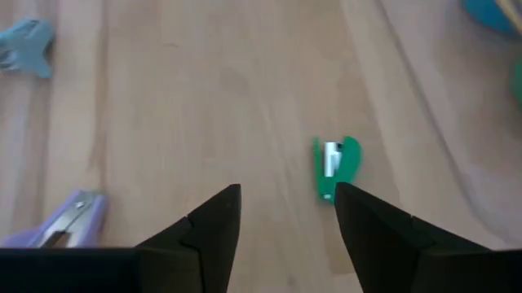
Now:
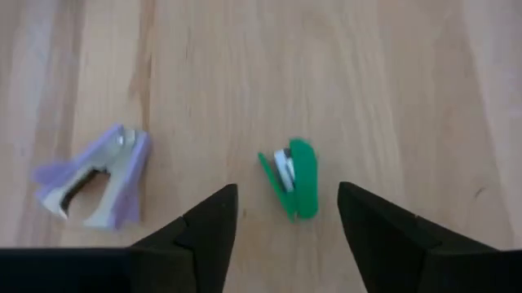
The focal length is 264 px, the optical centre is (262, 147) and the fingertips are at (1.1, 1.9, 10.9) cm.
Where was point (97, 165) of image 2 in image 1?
[61, 227]
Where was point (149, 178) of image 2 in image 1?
[107, 233]
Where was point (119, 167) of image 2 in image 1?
[79, 226]
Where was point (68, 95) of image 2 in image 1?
[40, 171]
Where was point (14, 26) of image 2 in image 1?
out of view
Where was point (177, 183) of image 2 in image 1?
[132, 235]
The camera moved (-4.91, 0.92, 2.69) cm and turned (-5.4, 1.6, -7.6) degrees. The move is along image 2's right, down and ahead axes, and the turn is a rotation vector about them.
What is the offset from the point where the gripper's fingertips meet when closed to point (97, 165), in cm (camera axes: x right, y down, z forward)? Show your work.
In image 1: (61, 227)
Lens distortion: small
Without the rotation = (61, 227) rotated by (5.4, -1.6, 7.6) degrees = (46, 174)
Disparity in x = 46 − 97 = -51 px
Pixels from centre = 46 − 262 = -216 px
Depth = (focal length × move right − pixels from centre × move ahead) ÷ disparity = (264 × (-4.91) − (-216) × 2.69) ÷ (-51) = (-1296.24 − (-581.04)) ÷ (-51) = -715.2 ÷ (-51) = 14.0 cm
Right of the camera = (x − centre x) × depth ÷ focal length = (97 − 262) × 14.0 ÷ 264 = -8.8 cm
Down from the camera = (y − centre y) × depth ÷ focal length = (165 − 147) × 14.0 ÷ 264 = 1.0 cm
Offset = (right, down, depth) − fingertips = (-8.8, 1.0, 14.0) − (1.1, 1.9, 10.9) = (-9.9, -0.9, 3.1) cm
Between the fingers? no
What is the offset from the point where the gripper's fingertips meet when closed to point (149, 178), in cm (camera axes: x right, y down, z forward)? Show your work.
In image 1: (107, 233)
Lens distortion: small
Without the rotation = (107, 233) rotated by (5.4, -1.6, 7.6) degrees = (92, 186)
Disparity in x = 92 − 149 = -57 px
Pixels from centre = 92 − 262 = -170 px
Depth = (focal length × move right − pixels from centre × move ahead) ÷ disparity = (264 × (-4.91) − (-170) × 2.69) ÷ (-57) = (-1296.24 − (-457.3)) ÷ (-57) = -838.94 ÷ (-57) = 14.7 cm
Right of the camera = (x − centre x) × depth ÷ focal length = (149 − 262) × 14.7 ÷ 264 = -6.3 cm
Down from the camera = (y − centre y) × depth ÷ focal length = (178 − 147) × 14.7 ÷ 264 = 1.7 cm
Offset = (right, down, depth) − fingertips = (-6.3, 1.7, 14.7) − (1.1, 1.9, 10.9) = (-7.4, -0.2, 3.8) cm
Between the fingers? no
